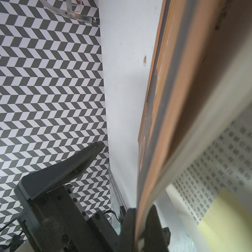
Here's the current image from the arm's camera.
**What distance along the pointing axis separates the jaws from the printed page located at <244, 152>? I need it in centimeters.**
0.9 centimeters more.

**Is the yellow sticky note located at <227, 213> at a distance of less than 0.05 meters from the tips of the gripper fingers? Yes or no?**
no

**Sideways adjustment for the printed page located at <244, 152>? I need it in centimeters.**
Looks like 7.1 centimeters to the right.

